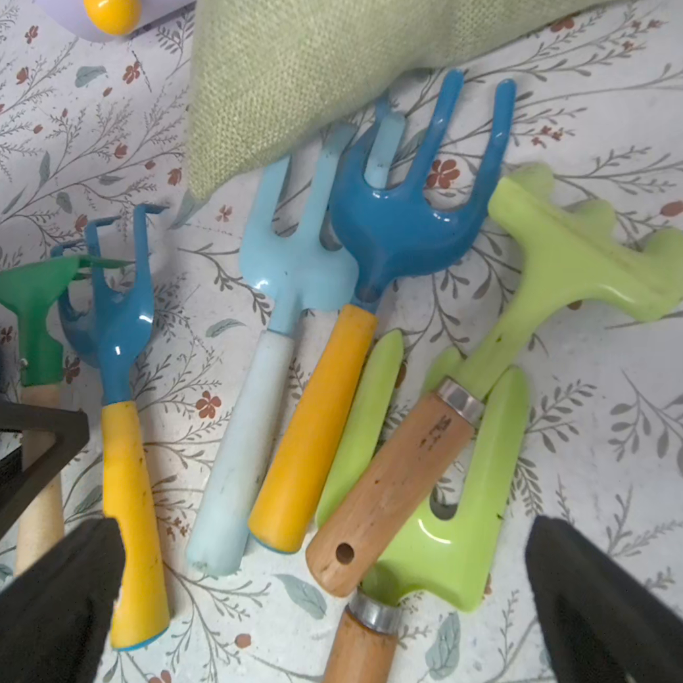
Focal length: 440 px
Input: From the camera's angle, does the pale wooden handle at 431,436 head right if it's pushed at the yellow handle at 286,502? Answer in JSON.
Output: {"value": "no"}
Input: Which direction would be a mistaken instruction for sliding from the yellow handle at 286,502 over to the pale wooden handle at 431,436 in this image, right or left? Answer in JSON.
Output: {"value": "left"}
